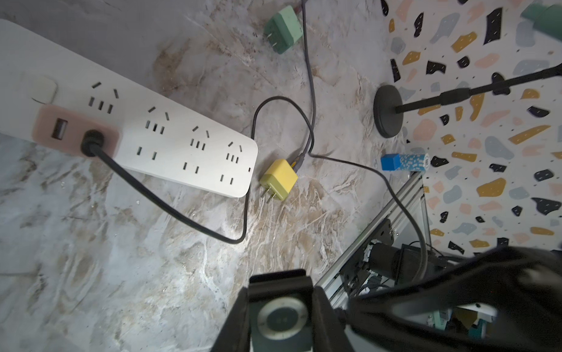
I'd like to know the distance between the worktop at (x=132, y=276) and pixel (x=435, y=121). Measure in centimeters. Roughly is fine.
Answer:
The vector from the worktop at (x=132, y=276) to pixel (x=435, y=121) has a length of 72 cm.
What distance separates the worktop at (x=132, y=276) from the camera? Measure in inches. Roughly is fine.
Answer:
The worktop at (x=132, y=276) has a depth from the camera of 8 in.
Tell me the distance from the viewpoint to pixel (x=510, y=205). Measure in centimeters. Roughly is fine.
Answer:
Along the camera's viewing axis, pixel (x=510, y=205) is 53 cm out.
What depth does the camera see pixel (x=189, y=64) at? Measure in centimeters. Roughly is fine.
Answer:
The camera sees pixel (x=189, y=64) at a depth of 25 cm.
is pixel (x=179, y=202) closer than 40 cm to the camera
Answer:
yes
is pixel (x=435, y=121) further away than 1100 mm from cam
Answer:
no
